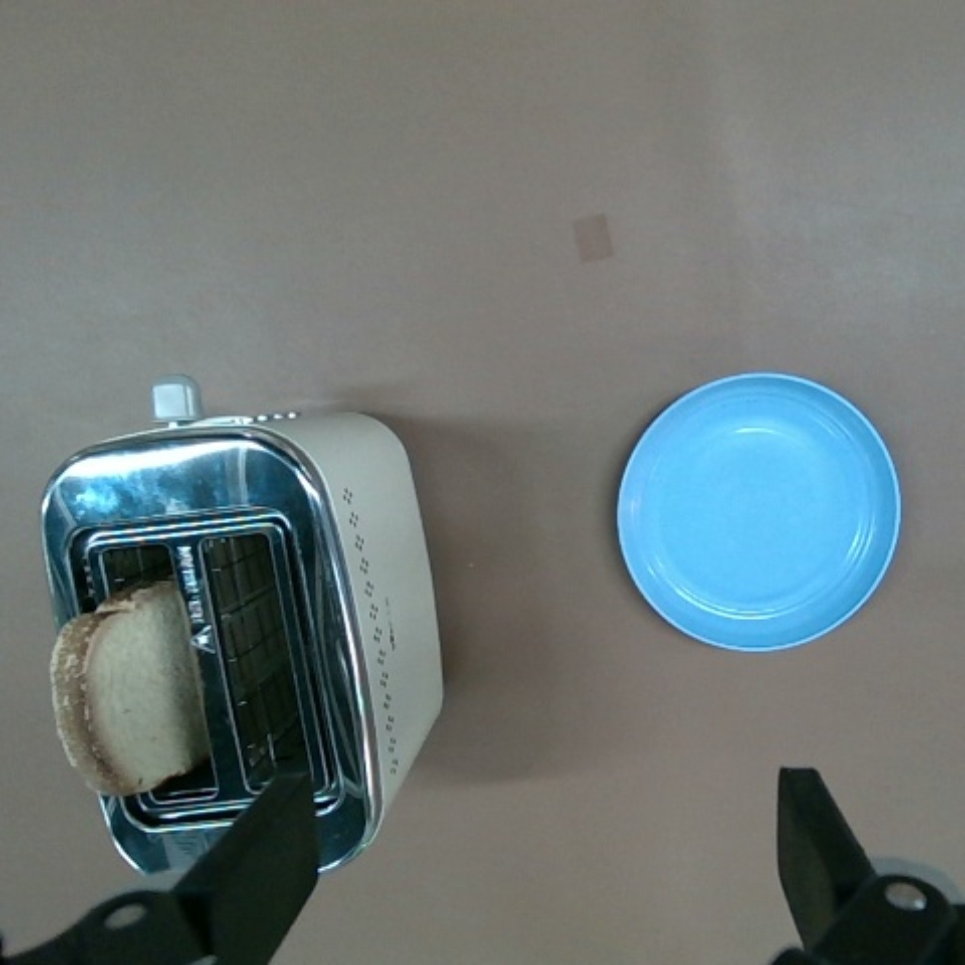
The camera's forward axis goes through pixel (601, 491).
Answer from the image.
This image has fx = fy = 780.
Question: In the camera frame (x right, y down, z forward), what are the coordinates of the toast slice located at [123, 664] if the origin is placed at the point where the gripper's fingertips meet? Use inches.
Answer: -8.8, 0.9, 8.4

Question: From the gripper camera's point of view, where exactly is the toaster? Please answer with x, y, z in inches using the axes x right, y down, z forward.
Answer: -6.3, 0.6, 15.3

